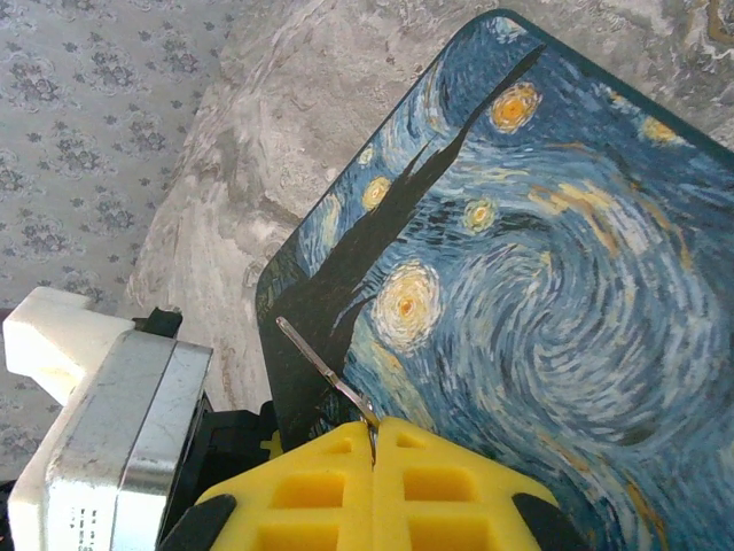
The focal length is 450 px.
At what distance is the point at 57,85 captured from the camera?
535 mm

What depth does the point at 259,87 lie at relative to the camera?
0.439 metres

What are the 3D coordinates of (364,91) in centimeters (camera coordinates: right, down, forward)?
(-0.3, -12.4, 30.0)

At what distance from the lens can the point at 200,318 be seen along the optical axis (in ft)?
1.270

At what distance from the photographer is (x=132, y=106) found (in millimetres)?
587

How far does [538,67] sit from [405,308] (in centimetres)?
6.6

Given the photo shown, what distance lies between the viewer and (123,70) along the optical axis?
1.869ft

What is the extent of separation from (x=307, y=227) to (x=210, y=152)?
380 millimetres

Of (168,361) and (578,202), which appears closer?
(578,202)

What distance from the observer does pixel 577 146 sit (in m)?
0.093

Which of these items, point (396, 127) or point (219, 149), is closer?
point (396, 127)

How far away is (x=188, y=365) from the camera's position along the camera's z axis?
11.2 centimetres

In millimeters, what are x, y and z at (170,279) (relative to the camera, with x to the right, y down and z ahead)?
(-207, 4, 467)

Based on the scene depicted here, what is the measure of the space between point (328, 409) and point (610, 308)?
84mm

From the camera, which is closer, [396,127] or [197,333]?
[396,127]

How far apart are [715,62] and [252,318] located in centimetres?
28.3

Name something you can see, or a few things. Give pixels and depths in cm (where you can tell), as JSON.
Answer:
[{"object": "key", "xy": [325, 372]}, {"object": "box lid", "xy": [551, 264], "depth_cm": 9.2}]

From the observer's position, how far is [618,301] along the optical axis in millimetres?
80
